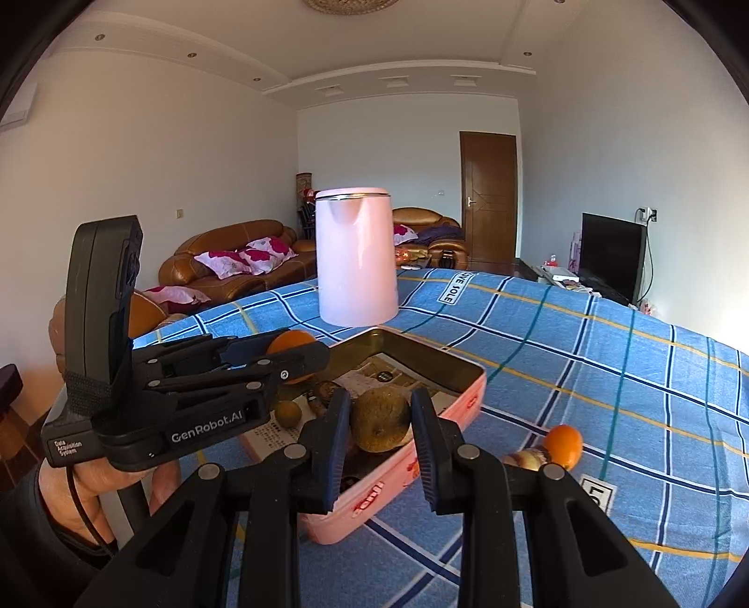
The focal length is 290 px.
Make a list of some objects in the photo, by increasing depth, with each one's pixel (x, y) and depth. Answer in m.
orange fruit: [563, 444]; 0.176 m
orange fruit: [289, 339]; 0.187 m
pink metal tin box: [457, 385]; 0.281 m
pink electric kettle: [357, 280]; 0.433 m
pink and white pillow: [176, 299]; 1.242 m
brown leather sofa: [181, 269]; 1.968 m
pink and white pillow: [275, 246]; 2.898 m
brown leather sofa: [454, 253]; 3.253 m
pink and white pillow: [402, 233]; 3.510 m
brown wooden door: [489, 161]; 3.623 m

